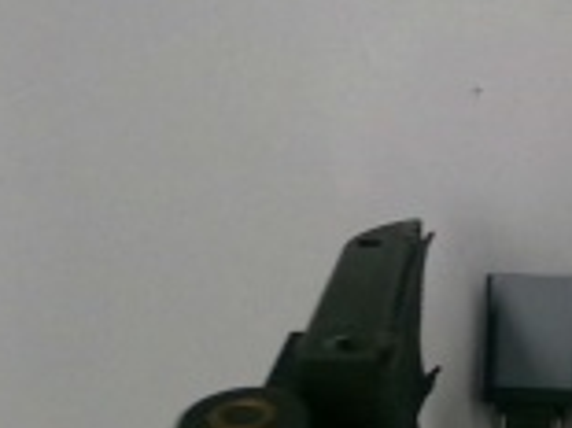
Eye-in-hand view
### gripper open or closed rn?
can't tell, only one finger visible

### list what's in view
A black gripper finger and a dark boxy object cut off by the right edge, against a plain light grey surface.

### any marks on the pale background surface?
one small dark speck

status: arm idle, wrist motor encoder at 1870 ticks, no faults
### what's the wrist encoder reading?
1870 ticks

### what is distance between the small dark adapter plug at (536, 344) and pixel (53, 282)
78 mm or so.

